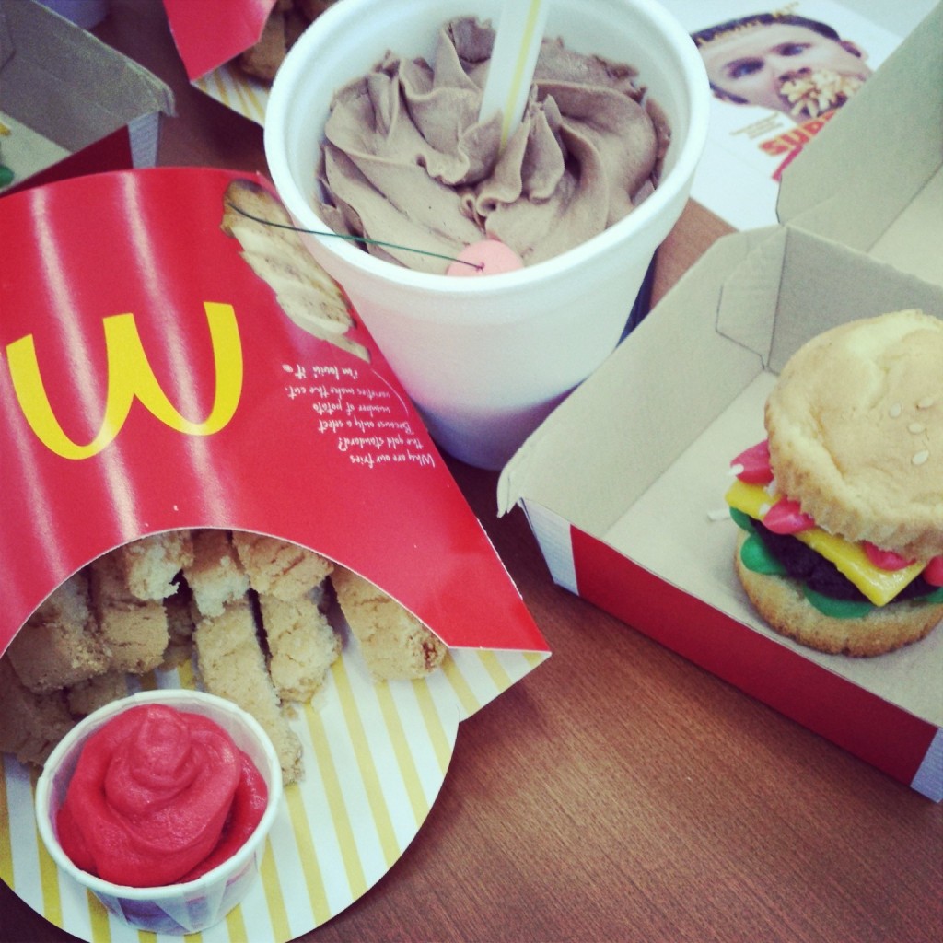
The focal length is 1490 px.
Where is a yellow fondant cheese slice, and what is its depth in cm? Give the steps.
Location: (831, 549)
Edges: (729, 488), (902, 588)
Apparent size = √((902 - 729)² + (588 - 488)²) = 200 px
True size ≈ 4.1 cm
Depth = focal length · true size / apparent size = 1490 · 4.1 / 200 = 30.5 cm
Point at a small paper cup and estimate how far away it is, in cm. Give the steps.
Location: (169, 897)
Edges: (153, 692), (181, 935)
Apparent size = √((181 - 153)² + (935 - 692)²) = 245 px
True size ≈ 4.6 cm
Depth = focal length · true size / apparent size = 1490 · 4.6 / 245 = 28.0 cm
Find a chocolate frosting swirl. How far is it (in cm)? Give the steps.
Location: (463, 164)
Edges: (321, 164), (669, 135)
Apparent size = √((669 - 321)² + (164 - 135)²) = 349 px
True size ≈ 7.3 cm
Depth = focal length · true size / apparent size = 1490 · 7.3 / 349 = 31.2 cm
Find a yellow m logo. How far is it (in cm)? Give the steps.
Location: (129, 383)
Edges: (20, 403), (240, 364)
Apparent size = √((240 - 20)² + (403 - 364)²) = 223 px
True size ≈ 4.4 cm
Depth = focal length · true size / apparent size = 1490 · 4.4 / 223 = 29.4 cm
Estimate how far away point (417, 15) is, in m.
0.325
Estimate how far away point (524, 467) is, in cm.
30.1
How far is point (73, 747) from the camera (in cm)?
28.7
